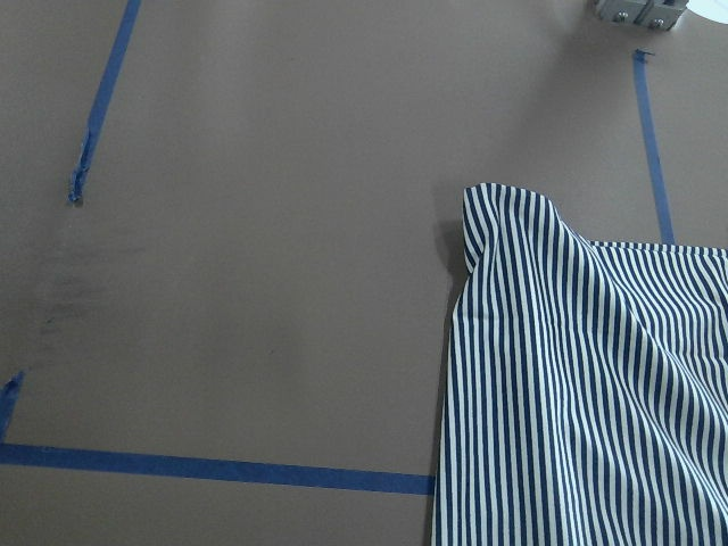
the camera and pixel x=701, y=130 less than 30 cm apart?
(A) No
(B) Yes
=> A
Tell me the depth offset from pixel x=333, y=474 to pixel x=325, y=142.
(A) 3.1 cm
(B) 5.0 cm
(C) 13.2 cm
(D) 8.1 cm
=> D
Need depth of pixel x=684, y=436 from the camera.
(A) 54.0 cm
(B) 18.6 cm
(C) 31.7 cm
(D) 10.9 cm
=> C
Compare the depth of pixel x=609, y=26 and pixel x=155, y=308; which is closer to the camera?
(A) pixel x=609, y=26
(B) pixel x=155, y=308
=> B
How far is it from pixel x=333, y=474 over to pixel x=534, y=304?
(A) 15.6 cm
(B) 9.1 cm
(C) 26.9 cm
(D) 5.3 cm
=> A
